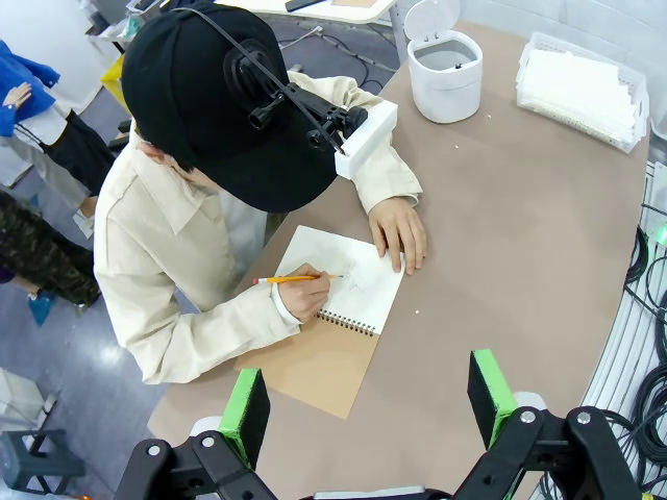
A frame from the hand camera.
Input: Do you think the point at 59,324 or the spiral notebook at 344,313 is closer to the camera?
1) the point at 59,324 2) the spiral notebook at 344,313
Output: 2
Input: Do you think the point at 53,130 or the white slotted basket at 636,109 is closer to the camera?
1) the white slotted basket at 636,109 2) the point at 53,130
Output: 1
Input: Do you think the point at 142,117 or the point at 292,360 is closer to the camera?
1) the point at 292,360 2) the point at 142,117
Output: 2
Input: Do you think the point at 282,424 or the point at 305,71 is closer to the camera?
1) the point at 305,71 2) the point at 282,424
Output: 2
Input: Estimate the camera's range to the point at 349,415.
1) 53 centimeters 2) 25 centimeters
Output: 1
